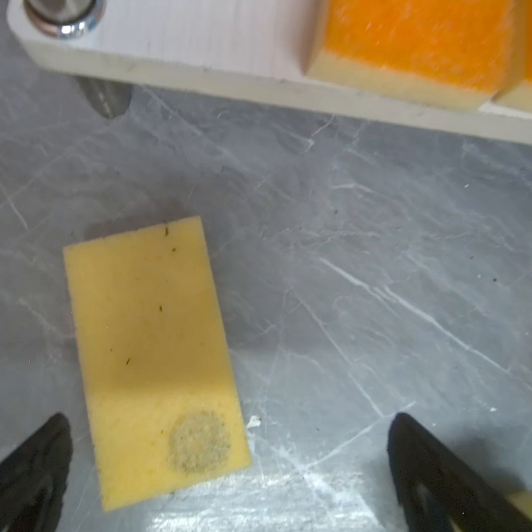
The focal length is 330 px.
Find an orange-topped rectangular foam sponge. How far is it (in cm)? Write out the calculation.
Location: (414, 33)
Endpoints: (317, 26), (515, 34)
Apparent span = √((515 - 317)² + (34 - 26)²) = 198 px
Physical span ≈ 7.3 cm
Distance = focal length × physical span / apparent span = 330 × 7.3 / 198 = 12.2 cm
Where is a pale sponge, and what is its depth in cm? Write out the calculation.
Location: (163, 404)
Endpoints: (83, 377), (226, 347)
Apparent span = √((226 - 83)² + (377 - 347)²) = 146 px
Physical span ≈ 6.7 cm
Distance = focal length × physical span / apparent span = 330 × 6.7 / 146 = 15.1 cm
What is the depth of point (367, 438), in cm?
17.9
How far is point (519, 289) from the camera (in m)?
0.197
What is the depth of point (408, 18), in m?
0.118
